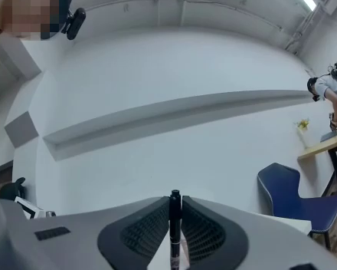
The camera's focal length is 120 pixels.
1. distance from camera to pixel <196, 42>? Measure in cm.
I'd say 128.2 centimeters.
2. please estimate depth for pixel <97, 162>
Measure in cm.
Depth: 77.0 centimeters.
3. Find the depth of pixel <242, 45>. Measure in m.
1.425 meters from the camera.
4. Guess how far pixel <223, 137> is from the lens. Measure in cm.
Looks like 88.1 centimeters.
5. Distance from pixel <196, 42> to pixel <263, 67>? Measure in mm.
I get 983 millimeters.
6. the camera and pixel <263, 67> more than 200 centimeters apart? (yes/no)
no
